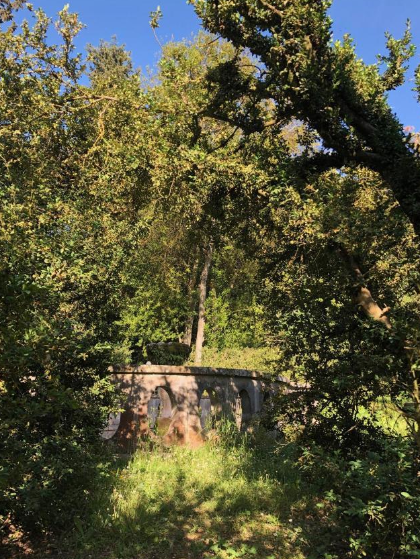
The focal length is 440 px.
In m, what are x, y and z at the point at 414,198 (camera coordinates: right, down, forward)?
(2.81, -1.11, 6.08)

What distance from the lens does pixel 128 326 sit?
22.2m

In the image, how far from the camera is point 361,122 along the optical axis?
676cm

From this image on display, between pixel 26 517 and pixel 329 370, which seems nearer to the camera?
pixel 26 517

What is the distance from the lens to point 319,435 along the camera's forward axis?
6.01 m

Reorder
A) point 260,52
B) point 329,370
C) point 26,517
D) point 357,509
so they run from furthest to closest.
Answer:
point 260,52 → point 329,370 → point 26,517 → point 357,509

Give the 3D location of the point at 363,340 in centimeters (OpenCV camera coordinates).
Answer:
(194, 77, 557)

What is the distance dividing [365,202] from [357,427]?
3438 millimetres

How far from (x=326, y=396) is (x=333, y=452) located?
2.33 feet

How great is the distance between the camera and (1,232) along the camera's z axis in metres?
5.11

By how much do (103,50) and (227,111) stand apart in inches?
1145

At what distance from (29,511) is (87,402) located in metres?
1.46

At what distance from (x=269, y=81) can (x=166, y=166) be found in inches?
89.2

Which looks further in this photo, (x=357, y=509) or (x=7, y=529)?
(x=7, y=529)

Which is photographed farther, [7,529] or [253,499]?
[253,499]

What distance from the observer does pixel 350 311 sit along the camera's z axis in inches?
232

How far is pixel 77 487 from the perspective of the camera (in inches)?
214

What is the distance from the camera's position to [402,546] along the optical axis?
3.86 meters

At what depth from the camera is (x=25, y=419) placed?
418 cm

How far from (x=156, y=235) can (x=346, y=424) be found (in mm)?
16778

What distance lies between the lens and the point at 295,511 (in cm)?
625

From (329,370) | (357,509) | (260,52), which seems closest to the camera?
(357,509)

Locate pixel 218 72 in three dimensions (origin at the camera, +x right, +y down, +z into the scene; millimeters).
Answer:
(149, -3520, 7588)
